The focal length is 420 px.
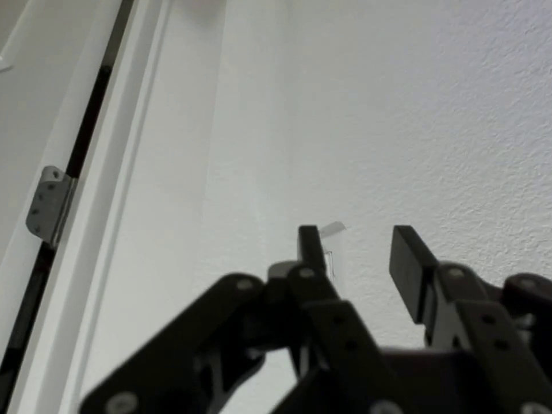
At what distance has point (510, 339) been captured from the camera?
0.09 m

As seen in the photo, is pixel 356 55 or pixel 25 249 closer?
pixel 25 249

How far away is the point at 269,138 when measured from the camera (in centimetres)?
59.1

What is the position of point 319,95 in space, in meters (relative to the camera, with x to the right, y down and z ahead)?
(0.063, -0.160, 0.606)

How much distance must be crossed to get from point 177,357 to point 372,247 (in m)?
0.37

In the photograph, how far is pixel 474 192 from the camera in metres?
0.39

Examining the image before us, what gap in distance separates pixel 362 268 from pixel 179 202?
20.0cm

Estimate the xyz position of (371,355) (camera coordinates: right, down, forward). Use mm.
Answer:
(19, 30, 85)

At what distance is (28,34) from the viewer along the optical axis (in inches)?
25.84

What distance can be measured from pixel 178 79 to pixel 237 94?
0.10 m

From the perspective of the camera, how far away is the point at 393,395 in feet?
0.24

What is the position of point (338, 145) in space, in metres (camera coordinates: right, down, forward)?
(0.079, -0.078, 0.537)

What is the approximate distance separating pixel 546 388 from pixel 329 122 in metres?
0.52

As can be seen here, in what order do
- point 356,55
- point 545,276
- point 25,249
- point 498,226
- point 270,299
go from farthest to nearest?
point 356,55 > point 25,249 > point 498,226 > point 545,276 > point 270,299

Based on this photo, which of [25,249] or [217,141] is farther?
[217,141]

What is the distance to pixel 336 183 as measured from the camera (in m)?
0.51

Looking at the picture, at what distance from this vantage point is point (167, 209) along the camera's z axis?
16.25 inches

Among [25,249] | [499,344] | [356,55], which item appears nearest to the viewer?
[499,344]

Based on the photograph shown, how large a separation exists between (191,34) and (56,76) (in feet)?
0.62

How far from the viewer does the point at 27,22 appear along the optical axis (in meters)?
0.68

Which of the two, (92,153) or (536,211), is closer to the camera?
(536,211)

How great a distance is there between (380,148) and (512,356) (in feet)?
1.38

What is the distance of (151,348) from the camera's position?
0.09 meters
